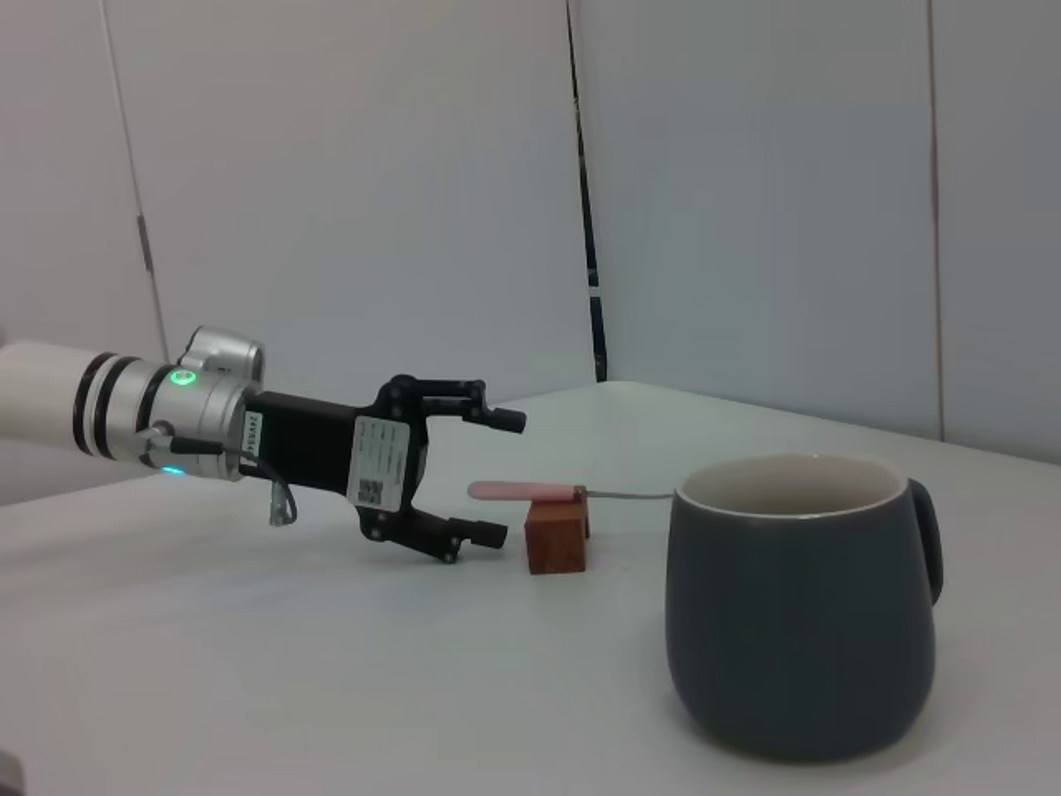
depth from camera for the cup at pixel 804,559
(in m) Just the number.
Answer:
0.318
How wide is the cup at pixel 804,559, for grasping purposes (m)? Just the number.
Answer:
0.088
